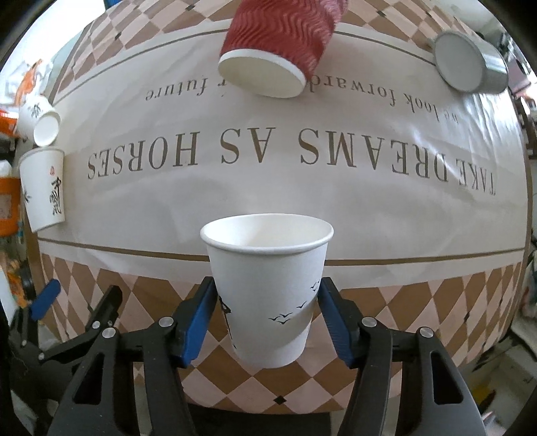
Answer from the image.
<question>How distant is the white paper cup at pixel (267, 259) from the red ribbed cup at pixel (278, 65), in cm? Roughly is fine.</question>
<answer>Somewhere around 10 centimetres.</answer>
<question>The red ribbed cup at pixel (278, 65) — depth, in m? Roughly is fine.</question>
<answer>The depth is 0.09 metres.</answer>
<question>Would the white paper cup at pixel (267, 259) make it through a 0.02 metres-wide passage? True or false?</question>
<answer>False</answer>
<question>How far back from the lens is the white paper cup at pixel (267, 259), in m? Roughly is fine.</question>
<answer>Approximately 0.08 metres.</answer>
